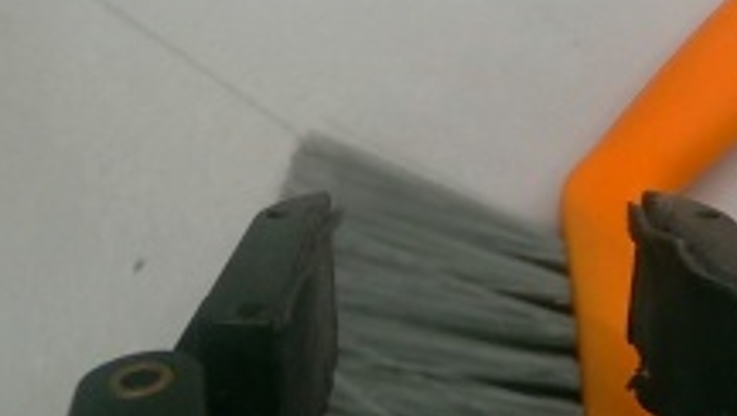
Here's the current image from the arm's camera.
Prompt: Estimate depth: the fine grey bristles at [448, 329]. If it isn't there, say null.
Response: 144mm or so.

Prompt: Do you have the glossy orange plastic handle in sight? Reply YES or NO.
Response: YES

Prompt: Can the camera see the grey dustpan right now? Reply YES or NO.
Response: NO

